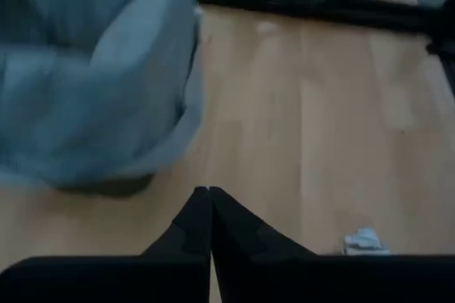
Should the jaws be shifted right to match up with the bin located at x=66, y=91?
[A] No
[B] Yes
A
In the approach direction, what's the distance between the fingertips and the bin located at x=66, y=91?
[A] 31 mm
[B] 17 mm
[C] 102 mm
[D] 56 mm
D
